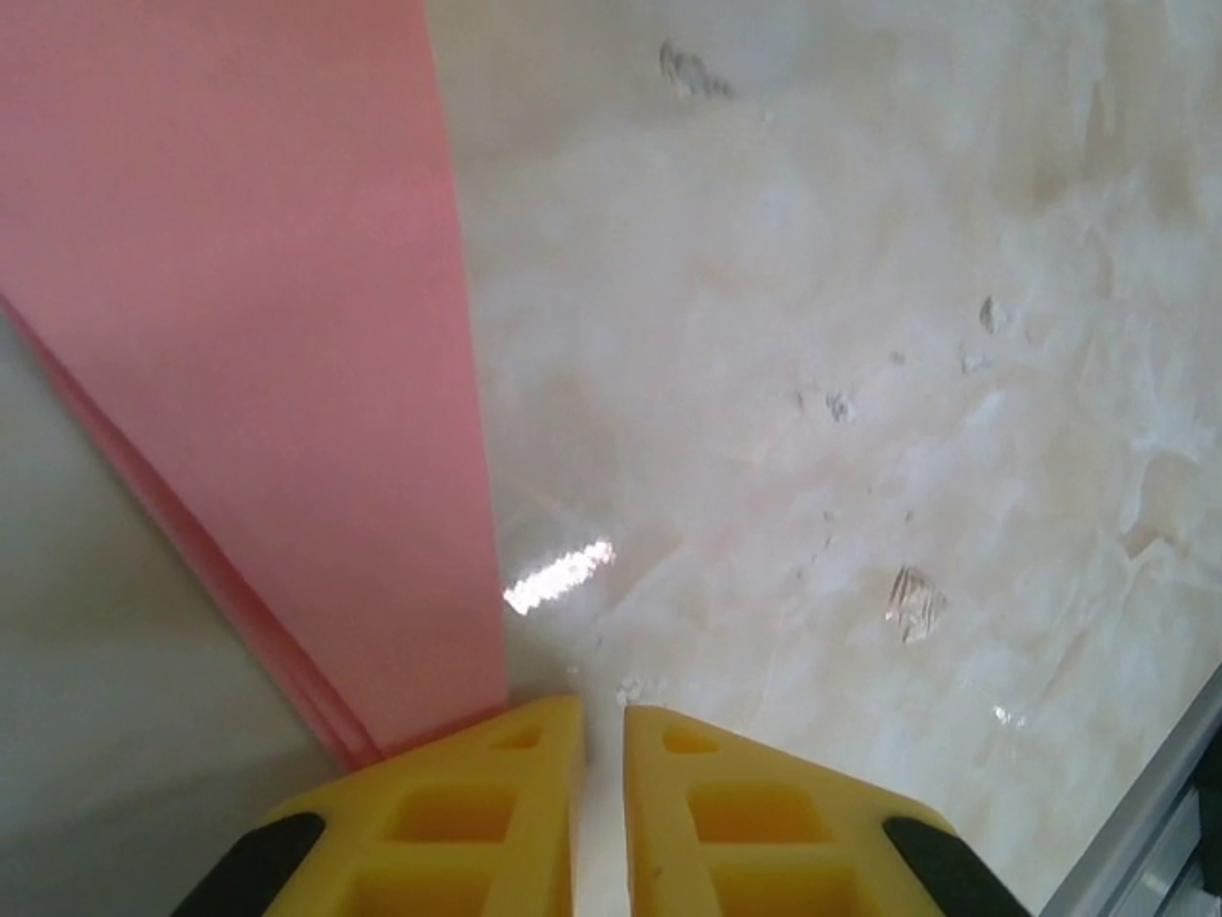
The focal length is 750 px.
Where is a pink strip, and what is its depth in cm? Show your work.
Location: (249, 287)
Opposite edges: (63, 397), (471, 350)
Size in pixels = √((471 − 63)² + (397 − 350)²) = 411 px
Real size ≈ 3.8 cm
Depth = focal length × real size ÷ size in pixels = 750 × 3.8 ÷ 411 = 6.9 cm
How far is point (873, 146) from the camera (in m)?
0.118
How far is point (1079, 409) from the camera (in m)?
0.166
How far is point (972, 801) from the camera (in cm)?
15.7
